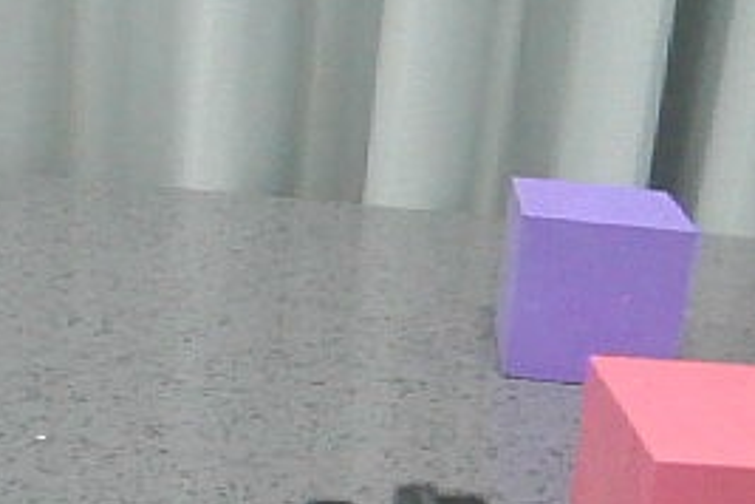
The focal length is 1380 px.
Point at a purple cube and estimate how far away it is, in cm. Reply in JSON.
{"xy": [595, 253], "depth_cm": 47.6}
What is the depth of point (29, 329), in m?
0.489
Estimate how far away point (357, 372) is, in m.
0.480
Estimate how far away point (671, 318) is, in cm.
48.3
